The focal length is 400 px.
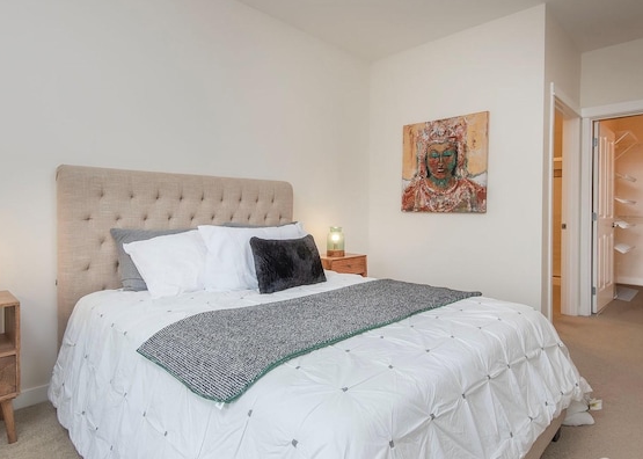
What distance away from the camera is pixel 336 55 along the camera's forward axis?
13.0 ft

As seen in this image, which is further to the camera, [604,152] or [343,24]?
[604,152]

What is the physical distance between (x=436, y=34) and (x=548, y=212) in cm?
187

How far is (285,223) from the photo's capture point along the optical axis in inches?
131

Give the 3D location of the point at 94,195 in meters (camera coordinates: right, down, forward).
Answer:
(-1.34, -0.20, 2.33)

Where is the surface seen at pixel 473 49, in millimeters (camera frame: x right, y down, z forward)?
(1341, -1596, 3554)

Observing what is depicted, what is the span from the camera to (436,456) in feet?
3.60

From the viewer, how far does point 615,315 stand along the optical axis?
4.21 metres

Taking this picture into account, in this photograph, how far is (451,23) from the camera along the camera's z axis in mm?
3466

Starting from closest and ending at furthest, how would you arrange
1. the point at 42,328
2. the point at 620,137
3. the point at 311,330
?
the point at 311,330
the point at 42,328
the point at 620,137

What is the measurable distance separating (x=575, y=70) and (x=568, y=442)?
3.52m

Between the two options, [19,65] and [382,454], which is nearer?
[382,454]

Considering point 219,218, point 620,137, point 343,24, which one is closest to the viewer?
point 219,218

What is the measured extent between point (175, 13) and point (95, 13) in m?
0.53

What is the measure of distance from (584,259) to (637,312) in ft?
2.82

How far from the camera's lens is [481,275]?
357 centimetres

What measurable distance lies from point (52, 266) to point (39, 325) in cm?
34

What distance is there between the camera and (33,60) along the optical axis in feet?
7.16

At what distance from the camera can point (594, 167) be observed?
419cm

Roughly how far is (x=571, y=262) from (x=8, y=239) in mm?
4826

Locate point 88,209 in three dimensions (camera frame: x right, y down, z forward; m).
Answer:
(-1.36, -0.12, 2.31)

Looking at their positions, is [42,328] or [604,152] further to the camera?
[604,152]

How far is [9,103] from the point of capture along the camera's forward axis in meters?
2.11
